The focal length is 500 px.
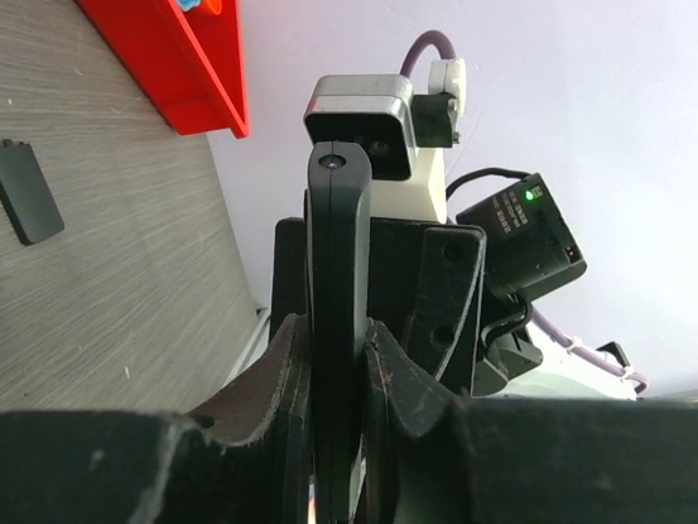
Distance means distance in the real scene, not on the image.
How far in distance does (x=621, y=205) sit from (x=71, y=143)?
2.299 ft

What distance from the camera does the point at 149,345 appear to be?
0.40 meters

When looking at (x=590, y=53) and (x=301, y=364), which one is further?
(x=590, y=53)

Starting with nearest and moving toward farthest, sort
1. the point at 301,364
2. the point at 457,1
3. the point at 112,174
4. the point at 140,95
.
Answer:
1. the point at 301,364
2. the point at 112,174
3. the point at 140,95
4. the point at 457,1

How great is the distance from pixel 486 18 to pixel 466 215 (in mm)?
507

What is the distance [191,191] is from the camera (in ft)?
1.86

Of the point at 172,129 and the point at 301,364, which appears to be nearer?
the point at 301,364

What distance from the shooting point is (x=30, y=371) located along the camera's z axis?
10.58 inches

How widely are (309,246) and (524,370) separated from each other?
284 mm

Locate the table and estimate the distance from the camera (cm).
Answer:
(107,292), 35.9 cm

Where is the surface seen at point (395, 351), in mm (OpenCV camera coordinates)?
(10, 20, 110)

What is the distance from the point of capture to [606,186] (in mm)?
714

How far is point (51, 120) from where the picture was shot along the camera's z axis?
0.33 m

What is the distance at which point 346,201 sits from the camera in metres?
0.09

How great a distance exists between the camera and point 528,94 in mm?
690

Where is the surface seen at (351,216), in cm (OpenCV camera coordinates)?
(0.0, -0.9, 9.4)

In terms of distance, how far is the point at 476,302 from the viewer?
0.656 feet

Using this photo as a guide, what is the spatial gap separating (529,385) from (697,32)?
0.60 meters
